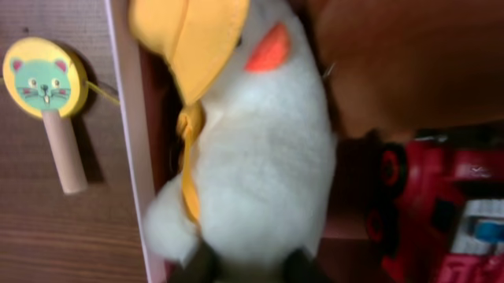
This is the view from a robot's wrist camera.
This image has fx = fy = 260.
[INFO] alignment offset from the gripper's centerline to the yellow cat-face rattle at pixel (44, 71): 12.9 cm left, 4.2 cm up
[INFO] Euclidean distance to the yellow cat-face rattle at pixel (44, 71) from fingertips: 16.2 cm
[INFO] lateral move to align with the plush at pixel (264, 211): 0.5 cm right
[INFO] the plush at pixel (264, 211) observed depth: 7.7 cm
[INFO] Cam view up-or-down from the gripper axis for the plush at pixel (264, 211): up
